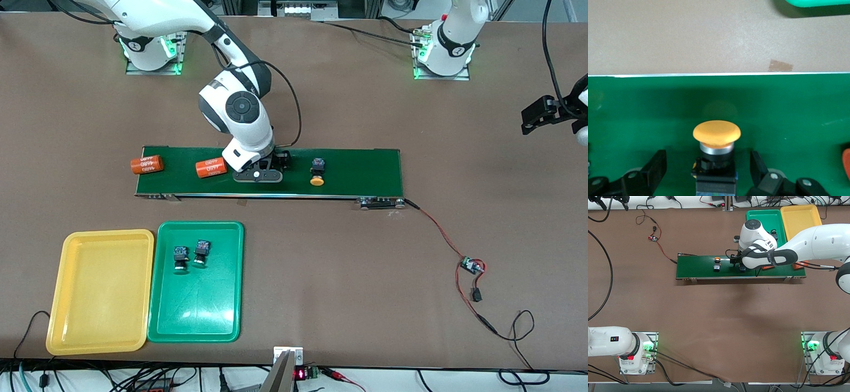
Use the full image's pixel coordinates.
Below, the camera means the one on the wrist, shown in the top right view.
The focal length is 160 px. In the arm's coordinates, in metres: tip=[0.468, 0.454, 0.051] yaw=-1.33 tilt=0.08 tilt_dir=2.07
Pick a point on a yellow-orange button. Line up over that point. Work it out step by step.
Yellow-orange button: at (716, 132)
Where the gripper would land: (709, 156)
Error right in the picture ≈ 0.011 m
Error up in the picture ≈ 0.037 m
Picture right, in the arm's axes = (cos(yaw), sin(yaw)) = (cos(-1.33), sin(-1.33)) = (0.238, -0.971)
Picture up, in the arm's axes = (-sin(yaw), cos(yaw)) = (0.971, 0.238)
Move = error right * picture right + error up * picture up = 0.011 * (0.238, -0.971) + 0.037 * (0.971, 0.238) = (0.039, -0.002) m
New position = tip + move = (0.468, 0.454) + (0.039, -0.002) = (0.507, 0.452) m
Length of the move = sqrt(0.039^2 + (-0.002)^2) = 0.039 m
Lined up to begin with (within 0.02 m)? 0.039 >= 0.02, so no
